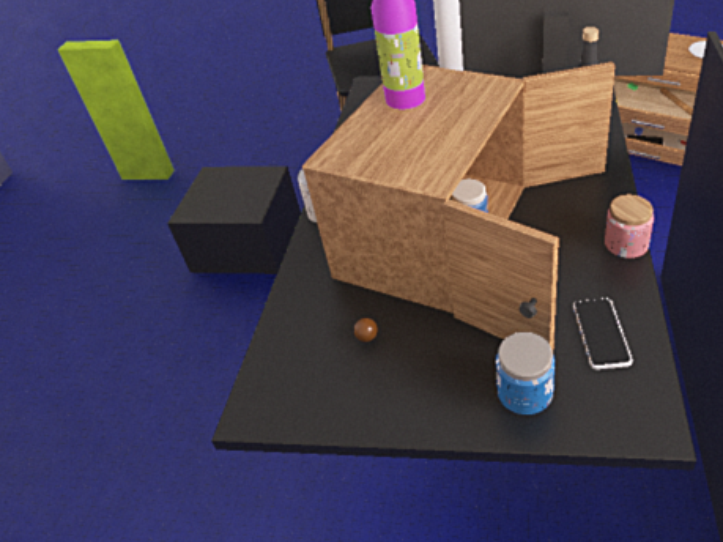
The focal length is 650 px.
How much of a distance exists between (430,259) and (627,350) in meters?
0.358

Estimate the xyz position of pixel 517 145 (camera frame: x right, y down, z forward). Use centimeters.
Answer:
(32.3, -26.1, 129.6)

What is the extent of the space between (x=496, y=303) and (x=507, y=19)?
2.365 feet

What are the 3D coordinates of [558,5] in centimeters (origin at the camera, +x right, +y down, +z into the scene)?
(43.5, -59.0, 133.8)

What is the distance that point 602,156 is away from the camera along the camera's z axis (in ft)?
4.377

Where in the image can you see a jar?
[629, 226]

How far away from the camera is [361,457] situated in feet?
6.395

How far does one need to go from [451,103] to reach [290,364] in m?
0.546

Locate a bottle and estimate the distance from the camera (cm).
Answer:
(396, 32), 106.7 cm

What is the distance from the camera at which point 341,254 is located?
1211 mm

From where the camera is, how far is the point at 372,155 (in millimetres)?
1087

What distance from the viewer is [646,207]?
1.132 metres

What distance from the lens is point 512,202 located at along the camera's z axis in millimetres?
1335

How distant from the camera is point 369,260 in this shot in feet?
3.874

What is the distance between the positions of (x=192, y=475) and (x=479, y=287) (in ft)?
4.247

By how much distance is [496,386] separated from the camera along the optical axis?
3.428 ft
